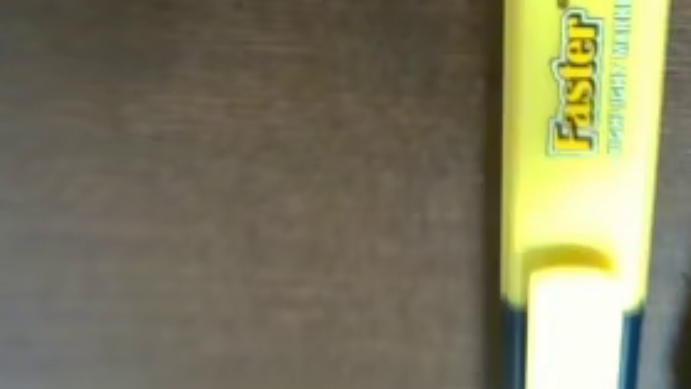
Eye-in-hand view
Estimate depth: pixel (308, 159). I need it in centimeters. -> Approx. 15 centimeters
How far does pixel (466, 184) lie from the point of view of this shot, in centimeters? -> Approx. 14 centimeters
What's the range from the camera to pixel (6, 286), in centimeters? -> Approx. 17 centimeters
